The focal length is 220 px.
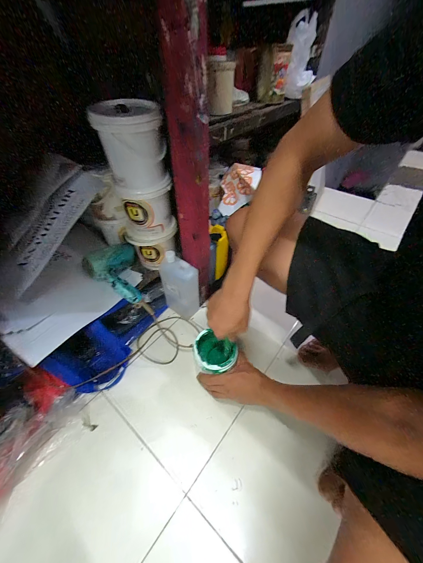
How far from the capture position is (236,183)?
28.42 inches

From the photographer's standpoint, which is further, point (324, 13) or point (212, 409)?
point (324, 13)

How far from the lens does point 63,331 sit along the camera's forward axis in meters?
0.459

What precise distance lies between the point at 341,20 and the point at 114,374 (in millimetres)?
1308

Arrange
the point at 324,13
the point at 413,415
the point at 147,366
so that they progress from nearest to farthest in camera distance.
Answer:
1. the point at 413,415
2. the point at 147,366
3. the point at 324,13

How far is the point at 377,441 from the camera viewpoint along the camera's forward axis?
239mm

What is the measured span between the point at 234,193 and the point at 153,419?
0.683 meters

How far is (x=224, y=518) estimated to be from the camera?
1.343 ft

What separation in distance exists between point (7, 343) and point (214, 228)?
546mm

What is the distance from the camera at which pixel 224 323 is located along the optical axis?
38.9cm

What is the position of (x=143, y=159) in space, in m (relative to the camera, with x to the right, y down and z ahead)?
(-0.129, -0.232, 0.420)

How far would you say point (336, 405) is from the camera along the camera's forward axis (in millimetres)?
292

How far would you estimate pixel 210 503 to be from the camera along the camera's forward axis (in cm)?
42.4

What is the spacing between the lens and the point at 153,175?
0.449 m

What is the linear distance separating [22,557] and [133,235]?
25.03 inches

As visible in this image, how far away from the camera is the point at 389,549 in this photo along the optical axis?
0.615ft

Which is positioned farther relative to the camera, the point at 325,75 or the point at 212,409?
the point at 325,75

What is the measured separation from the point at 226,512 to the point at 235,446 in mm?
103

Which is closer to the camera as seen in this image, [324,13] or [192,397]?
[192,397]

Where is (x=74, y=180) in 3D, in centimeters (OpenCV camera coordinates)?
(-29.1, -21.4, 46.7)

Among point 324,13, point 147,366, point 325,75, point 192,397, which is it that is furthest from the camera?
point 325,75

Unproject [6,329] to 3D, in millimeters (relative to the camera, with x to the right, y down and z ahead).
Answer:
(-377, 89, 406)

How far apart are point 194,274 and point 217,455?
16.21 inches
